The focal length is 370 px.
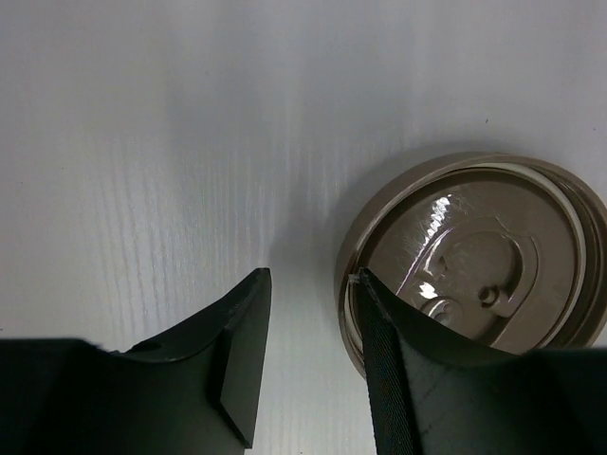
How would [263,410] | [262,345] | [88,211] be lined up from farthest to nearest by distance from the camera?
1. [263,410]
2. [88,211]
3. [262,345]

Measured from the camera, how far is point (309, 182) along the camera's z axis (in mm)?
145

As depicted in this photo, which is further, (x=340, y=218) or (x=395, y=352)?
(x=340, y=218)

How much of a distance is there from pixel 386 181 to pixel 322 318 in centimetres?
6.5

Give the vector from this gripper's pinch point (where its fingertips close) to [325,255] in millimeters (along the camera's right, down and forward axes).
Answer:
(6, -8, 5)

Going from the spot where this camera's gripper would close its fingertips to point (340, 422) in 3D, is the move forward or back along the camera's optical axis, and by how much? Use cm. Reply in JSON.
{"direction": "forward", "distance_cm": 3.3}

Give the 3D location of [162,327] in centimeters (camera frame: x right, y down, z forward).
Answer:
(-6.3, 4.3, 16.0)

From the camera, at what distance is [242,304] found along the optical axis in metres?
0.102

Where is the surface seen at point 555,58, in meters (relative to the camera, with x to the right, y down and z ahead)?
(0.092, -0.063, 0.137)

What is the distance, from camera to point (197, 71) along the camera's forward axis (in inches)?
5.12

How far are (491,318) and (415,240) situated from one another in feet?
0.176

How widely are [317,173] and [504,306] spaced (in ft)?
0.327

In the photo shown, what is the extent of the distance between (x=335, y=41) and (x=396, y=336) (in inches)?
4.08

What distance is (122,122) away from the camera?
0.133m

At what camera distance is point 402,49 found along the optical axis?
13.2 cm

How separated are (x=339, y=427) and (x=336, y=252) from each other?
0.093 metres

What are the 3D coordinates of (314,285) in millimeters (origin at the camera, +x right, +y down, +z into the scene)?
(3, 25, 158)

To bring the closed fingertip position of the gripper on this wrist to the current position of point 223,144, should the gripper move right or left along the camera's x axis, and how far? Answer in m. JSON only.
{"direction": "left", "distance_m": 0.033}

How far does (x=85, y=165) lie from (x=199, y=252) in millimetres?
53

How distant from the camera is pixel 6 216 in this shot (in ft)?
0.462

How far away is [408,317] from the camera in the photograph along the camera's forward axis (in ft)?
0.300

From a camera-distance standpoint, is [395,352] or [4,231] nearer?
[395,352]

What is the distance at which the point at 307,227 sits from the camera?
0.150m

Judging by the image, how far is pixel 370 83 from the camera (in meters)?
0.135

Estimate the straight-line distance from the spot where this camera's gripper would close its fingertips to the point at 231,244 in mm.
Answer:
34

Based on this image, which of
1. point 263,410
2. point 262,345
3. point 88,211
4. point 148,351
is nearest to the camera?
point 148,351

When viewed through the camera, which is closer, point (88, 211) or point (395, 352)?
point (395, 352)
